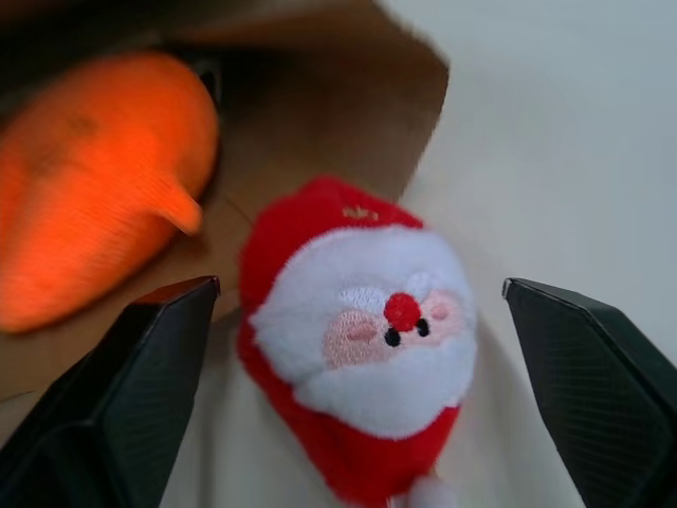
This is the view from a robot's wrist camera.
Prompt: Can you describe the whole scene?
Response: A plush Santa toy in red and white lies on a pale surface between two dark gripper fingers. To the left, a blurry orange object with a textured surface and a small pointed bit rests against brown, cardboard-like material.

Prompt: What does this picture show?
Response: It shows a robot gripper's view of a soft Santa toy, with a blurry orange object and some brown cardboard-like material beside it.

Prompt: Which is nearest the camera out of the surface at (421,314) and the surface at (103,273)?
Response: the surface at (421,314)

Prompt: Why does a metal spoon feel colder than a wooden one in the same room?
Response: Metal conducts heat away from your hand faster than wood does.

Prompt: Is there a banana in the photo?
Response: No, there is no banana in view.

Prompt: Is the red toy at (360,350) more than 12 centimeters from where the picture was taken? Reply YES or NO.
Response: NO

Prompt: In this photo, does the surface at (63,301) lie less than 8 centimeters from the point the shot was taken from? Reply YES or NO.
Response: NO

